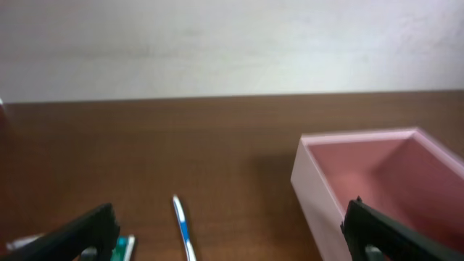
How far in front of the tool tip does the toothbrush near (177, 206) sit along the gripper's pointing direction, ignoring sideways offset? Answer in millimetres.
189
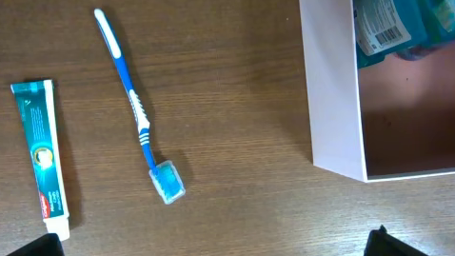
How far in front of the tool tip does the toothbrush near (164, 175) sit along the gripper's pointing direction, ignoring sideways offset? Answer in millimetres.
175
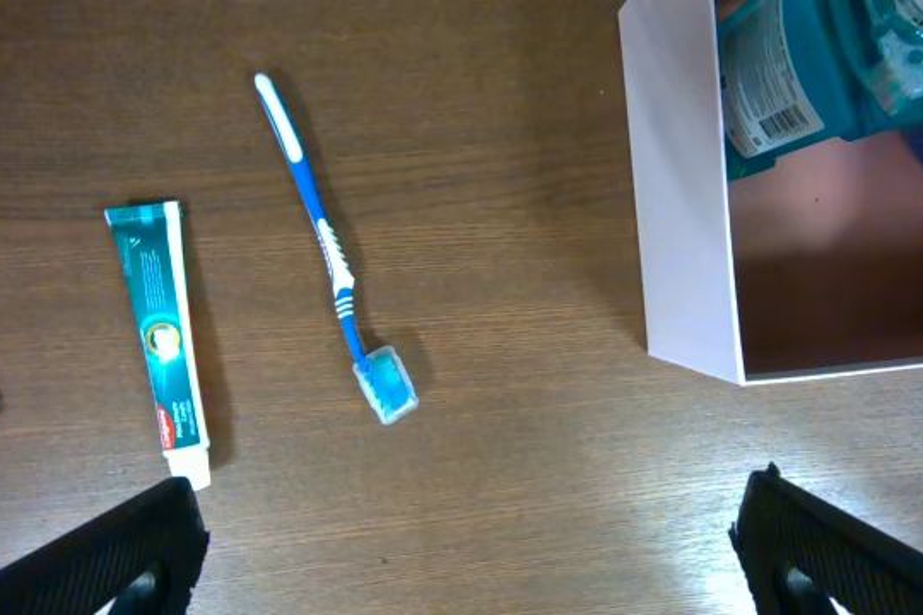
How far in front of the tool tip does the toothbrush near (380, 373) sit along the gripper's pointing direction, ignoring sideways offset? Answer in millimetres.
175
